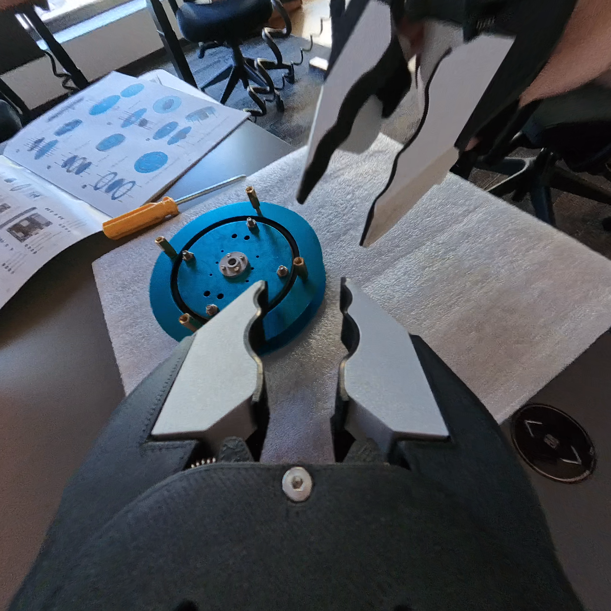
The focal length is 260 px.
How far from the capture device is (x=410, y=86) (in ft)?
0.53

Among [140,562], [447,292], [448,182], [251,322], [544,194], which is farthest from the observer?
[544,194]

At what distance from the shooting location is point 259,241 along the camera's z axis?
0.18 meters

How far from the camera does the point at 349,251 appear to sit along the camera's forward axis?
0.20 meters

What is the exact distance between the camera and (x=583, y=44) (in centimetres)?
12.3

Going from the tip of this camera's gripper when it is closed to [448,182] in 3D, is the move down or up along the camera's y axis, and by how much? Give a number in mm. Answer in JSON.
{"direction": "up", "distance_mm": 90}

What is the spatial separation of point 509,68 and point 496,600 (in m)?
0.17

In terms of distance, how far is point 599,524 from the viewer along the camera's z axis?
0.368 feet

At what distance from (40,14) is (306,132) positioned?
2461 mm

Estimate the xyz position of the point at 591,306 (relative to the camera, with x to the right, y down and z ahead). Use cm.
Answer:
(17.1, 0.0, 15.4)

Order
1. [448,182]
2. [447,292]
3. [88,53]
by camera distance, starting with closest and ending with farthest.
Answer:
[447,292] < [448,182] < [88,53]

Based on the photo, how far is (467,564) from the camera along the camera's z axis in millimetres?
41

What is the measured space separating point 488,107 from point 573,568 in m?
0.20

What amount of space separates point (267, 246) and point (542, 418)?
0.18 m

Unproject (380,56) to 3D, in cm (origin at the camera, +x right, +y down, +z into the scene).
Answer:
(3.8, -12.7, 13.1)

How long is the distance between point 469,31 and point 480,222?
0.378 feet

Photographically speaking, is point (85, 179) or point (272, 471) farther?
point (85, 179)

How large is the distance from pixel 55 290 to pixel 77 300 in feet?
0.10

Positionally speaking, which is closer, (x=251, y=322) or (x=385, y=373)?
(x=385, y=373)

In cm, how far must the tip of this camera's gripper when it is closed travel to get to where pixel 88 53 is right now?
330.7

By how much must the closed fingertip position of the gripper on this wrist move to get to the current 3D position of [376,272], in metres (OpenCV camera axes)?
(0.052, -0.009, 0.033)

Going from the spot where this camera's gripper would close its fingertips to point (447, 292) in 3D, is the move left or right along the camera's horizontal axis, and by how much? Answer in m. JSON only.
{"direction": "right", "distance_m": 0.095}

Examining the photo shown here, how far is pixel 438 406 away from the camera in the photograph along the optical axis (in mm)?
69

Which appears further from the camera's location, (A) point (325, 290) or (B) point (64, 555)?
(A) point (325, 290)

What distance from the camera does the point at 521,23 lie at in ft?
0.34

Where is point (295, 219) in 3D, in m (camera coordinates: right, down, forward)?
(-0.008, -0.063, 0.187)

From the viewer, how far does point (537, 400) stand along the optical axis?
138 millimetres
